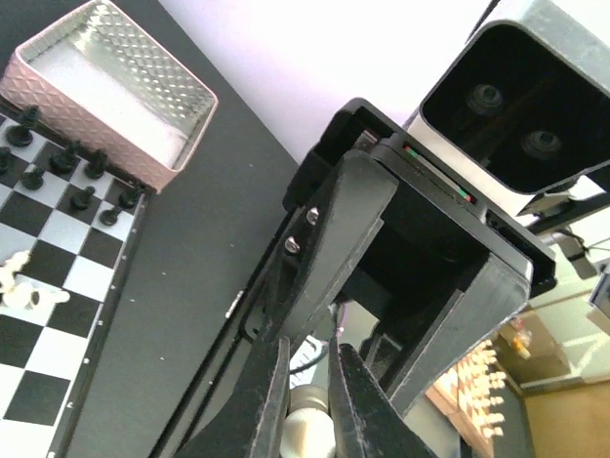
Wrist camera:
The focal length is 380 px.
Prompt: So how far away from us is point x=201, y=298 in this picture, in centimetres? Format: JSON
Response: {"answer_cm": 41.6}

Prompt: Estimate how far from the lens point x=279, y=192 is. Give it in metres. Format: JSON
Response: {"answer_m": 0.617}

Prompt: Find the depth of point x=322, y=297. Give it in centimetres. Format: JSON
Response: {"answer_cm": 10.5}

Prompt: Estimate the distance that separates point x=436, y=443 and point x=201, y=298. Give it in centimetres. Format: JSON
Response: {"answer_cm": 48.2}

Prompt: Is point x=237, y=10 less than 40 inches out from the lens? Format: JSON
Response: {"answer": true}

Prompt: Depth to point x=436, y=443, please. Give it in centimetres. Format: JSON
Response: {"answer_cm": 62.5}

